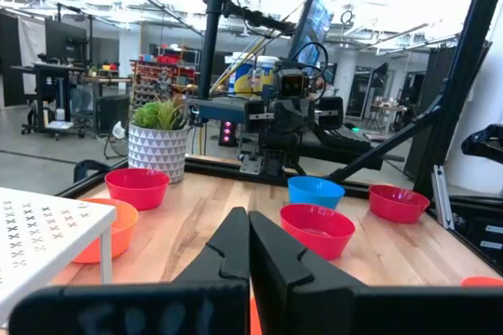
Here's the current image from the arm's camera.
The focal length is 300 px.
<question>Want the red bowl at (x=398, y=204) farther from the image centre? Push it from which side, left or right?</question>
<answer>left</answer>
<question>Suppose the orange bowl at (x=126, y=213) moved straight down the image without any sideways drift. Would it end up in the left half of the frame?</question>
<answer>yes</answer>
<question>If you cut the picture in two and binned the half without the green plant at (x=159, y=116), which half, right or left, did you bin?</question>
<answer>right</answer>
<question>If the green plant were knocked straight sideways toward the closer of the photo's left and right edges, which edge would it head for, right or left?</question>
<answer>left</answer>
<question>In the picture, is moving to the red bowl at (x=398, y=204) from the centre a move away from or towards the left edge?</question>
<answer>away from</answer>
